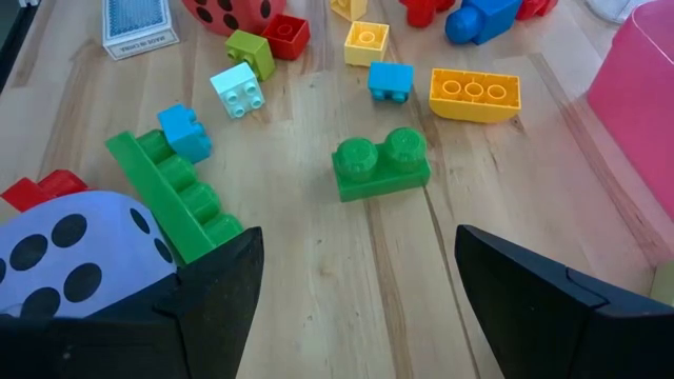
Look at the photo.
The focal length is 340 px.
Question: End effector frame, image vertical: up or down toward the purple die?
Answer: Move the hand down.

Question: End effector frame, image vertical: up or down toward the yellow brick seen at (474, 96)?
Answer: Move the hand up.

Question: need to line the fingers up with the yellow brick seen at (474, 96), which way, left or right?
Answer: For the yellow brick seen at (474, 96), it's right.

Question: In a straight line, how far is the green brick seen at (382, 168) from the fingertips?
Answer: 123 millimetres, roughly.

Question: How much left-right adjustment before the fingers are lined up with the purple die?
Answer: Something like 125 millimetres to the left.

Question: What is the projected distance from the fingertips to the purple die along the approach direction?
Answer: Something like 39 millimetres.

